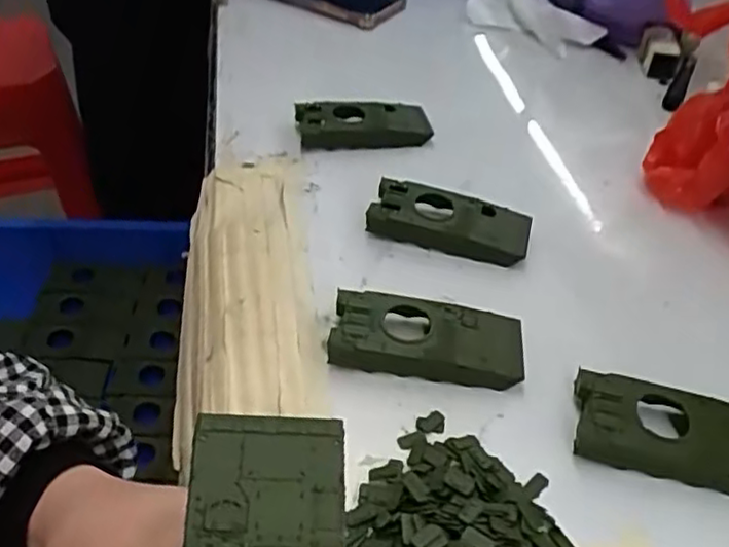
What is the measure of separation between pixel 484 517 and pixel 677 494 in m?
0.103

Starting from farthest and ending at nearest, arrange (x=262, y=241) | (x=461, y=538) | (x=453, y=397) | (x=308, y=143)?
(x=308, y=143), (x=262, y=241), (x=453, y=397), (x=461, y=538)

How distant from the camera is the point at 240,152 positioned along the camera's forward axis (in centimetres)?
54.6

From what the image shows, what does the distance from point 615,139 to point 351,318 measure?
51.7 centimetres

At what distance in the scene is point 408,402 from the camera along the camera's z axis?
1.198ft

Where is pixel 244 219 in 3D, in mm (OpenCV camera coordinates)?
(-81, -37, 473)

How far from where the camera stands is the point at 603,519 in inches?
12.76

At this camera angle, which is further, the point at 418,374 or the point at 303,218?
the point at 303,218

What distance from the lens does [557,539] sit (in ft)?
1.023

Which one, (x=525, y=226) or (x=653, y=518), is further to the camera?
(x=525, y=226)

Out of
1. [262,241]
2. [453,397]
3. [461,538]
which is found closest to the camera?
[461,538]

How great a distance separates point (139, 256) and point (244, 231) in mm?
389

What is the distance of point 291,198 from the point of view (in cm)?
49.4

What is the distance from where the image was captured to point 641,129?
734 mm

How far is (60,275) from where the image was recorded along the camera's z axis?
788mm

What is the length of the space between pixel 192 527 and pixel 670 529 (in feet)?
0.759

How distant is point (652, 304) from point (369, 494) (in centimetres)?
26.0

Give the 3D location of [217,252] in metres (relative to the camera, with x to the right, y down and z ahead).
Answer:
(-0.093, -0.013, 0.441)

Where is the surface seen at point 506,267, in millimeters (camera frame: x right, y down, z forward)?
(91, -4, 450)

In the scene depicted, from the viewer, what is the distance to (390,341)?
375 millimetres

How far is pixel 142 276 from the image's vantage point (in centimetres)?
80.8

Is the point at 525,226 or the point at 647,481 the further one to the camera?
the point at 525,226
